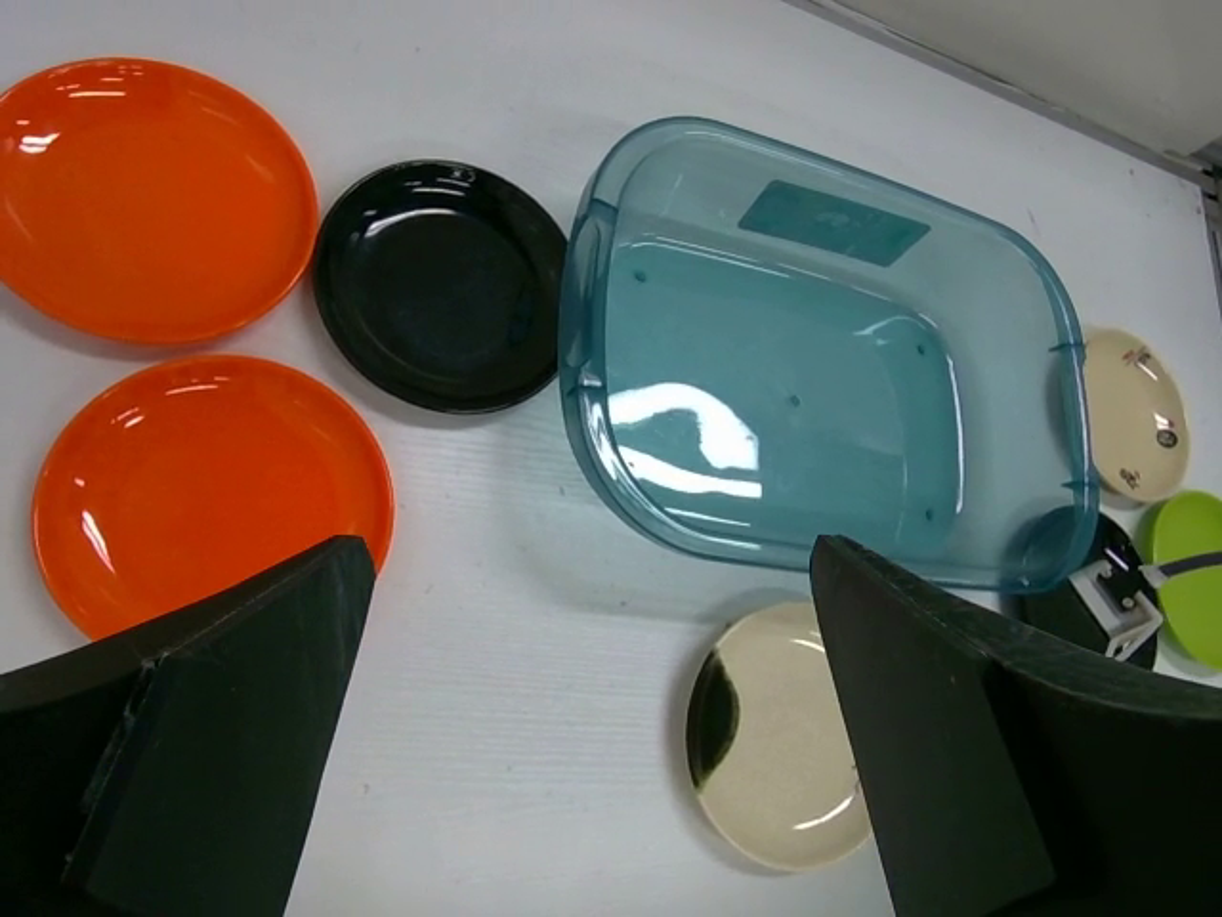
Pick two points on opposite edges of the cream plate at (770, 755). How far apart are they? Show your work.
Actual size ≈ 14.8 cm
Opposite edges: (734, 625), (800, 870)
Size in pixels = sqrt((800 - 734)^2 + (870 - 625)^2) = 254 px
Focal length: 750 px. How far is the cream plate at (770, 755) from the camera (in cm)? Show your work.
Depth = focal length * actual size / size in pixels = 750 * 14.8 / 254 = 43.7 cm
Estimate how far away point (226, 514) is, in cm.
35.8
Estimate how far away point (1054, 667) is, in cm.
8.1
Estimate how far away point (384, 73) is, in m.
0.440
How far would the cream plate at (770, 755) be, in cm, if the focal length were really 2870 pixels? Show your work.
Depth = focal length * actual size / size in pixels = 2870 * 14.8 / 254 = 167.2 cm
